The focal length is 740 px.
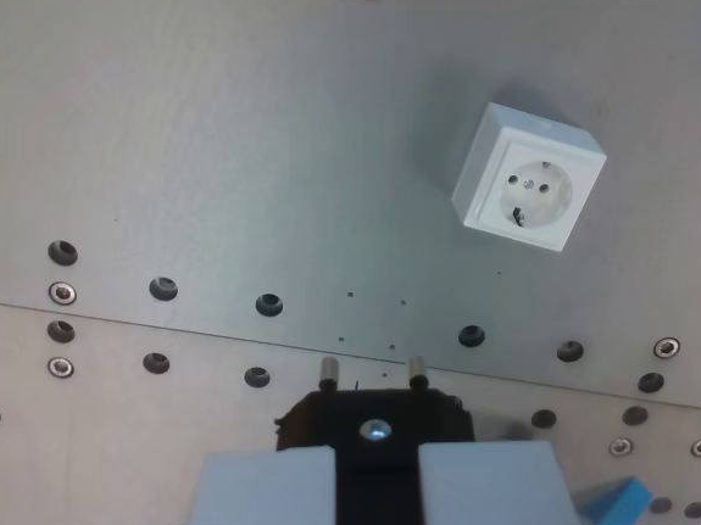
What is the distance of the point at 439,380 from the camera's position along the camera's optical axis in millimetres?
526

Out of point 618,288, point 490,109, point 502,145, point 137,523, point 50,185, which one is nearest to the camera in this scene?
point 502,145

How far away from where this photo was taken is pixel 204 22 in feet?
1.360

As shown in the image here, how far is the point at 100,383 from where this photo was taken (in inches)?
20.62

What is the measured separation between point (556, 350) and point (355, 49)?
249 mm

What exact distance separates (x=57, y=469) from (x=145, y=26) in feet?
1.105

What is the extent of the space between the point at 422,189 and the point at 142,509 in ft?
1.103

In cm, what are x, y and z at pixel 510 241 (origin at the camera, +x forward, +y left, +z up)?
(47.6, -10.3, 1.3)

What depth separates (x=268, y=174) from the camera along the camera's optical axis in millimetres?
454

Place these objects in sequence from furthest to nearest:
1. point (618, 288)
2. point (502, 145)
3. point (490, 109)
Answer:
point (618, 288) > point (490, 109) > point (502, 145)

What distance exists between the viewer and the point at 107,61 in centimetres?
42.5

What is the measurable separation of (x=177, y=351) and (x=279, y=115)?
0.603 feet

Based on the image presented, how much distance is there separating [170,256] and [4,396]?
0.559 feet

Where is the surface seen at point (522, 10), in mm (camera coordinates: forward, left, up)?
(412, -95, 140)

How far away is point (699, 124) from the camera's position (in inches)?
17.40

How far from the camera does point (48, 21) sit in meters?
0.415

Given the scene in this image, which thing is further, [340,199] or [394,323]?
[394,323]

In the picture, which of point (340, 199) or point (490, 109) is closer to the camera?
point (490, 109)

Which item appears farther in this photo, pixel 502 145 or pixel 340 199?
pixel 340 199

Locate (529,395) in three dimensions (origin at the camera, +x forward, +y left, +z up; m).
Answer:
(0.532, -0.130, -0.096)

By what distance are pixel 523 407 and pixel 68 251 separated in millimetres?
332

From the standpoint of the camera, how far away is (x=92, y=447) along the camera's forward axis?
1.802 ft

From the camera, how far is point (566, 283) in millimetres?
490
